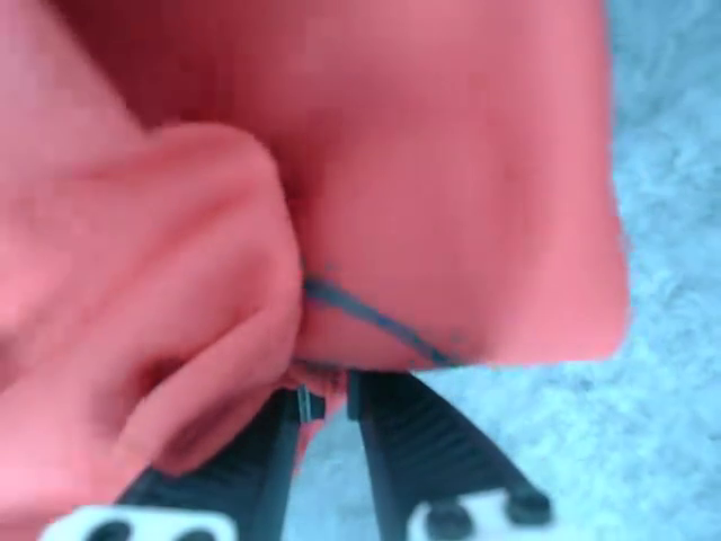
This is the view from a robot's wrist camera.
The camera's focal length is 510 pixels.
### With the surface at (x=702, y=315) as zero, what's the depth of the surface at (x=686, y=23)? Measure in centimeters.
-3.7 cm

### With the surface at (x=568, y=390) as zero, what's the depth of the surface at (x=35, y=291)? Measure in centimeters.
-4.0 cm

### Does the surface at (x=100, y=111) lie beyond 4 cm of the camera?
yes

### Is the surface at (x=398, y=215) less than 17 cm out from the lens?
yes

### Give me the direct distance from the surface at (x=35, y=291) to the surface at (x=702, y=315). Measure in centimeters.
13.7 cm

